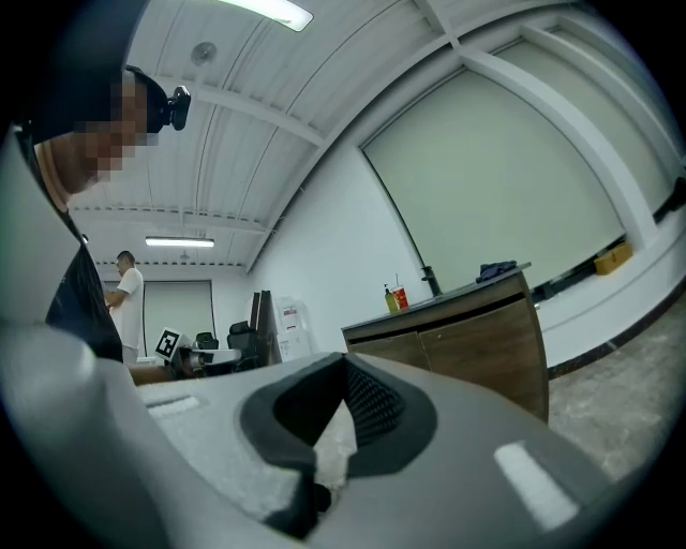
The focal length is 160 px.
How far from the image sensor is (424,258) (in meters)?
1.206

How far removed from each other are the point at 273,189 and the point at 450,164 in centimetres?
239.2

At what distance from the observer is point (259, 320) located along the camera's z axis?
2.731m

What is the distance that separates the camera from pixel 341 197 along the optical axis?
170.9cm

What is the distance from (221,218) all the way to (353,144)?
243.9cm

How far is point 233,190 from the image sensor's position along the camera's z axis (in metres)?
2.003

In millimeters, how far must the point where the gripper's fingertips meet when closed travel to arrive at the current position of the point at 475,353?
556

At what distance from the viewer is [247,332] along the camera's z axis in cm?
210.7

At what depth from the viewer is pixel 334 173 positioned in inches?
70.90

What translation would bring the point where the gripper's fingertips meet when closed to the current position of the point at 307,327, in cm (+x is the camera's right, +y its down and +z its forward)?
(-49.2, 69.1, 198.9)

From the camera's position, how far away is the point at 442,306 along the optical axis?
487 millimetres

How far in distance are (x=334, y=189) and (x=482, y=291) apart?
1.815 m

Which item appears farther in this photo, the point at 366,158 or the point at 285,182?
the point at 285,182

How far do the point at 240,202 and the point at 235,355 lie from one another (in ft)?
9.261

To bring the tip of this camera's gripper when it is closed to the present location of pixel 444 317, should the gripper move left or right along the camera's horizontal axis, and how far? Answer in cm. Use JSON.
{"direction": "right", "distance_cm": 34.4}

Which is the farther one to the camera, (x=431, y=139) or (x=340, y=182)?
(x=340, y=182)

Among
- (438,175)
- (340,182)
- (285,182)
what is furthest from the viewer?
(285,182)

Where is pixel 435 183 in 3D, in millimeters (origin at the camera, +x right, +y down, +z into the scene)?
(754, -731, 1124)

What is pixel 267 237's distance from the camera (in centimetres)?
305.1

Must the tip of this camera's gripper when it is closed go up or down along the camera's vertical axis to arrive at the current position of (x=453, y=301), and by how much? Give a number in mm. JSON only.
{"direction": "down", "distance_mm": 42}

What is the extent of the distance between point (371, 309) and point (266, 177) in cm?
229.8

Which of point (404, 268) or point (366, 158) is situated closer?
point (404, 268)

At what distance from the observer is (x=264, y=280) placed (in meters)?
3.307

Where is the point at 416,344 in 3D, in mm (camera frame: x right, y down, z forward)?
(271, 269, 545)

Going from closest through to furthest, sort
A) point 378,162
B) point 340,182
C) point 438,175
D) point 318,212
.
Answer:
point 438,175 → point 378,162 → point 340,182 → point 318,212

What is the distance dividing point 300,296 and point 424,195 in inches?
75.65

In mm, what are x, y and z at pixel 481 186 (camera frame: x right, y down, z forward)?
(1008, -635, 881)
